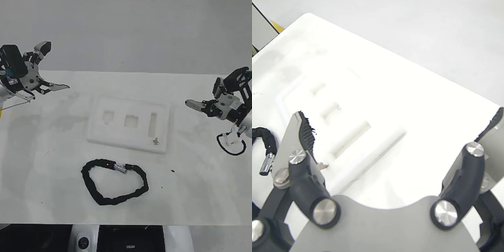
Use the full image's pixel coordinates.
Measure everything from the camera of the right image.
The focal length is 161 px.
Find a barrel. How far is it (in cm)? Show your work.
Pixel: (266, 164)
Edges: (262, 175), (272, 153)
Apparent span = sqrt((272 - 262)^2 + (175 - 153)^2) = 24 px
Real span: about 5.0 cm
Distance = focal length * real span / apparent span = 161 * 5.0 / 24 = 33.5 cm
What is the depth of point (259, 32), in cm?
162.1
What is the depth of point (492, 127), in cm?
8.2
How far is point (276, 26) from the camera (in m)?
1.958
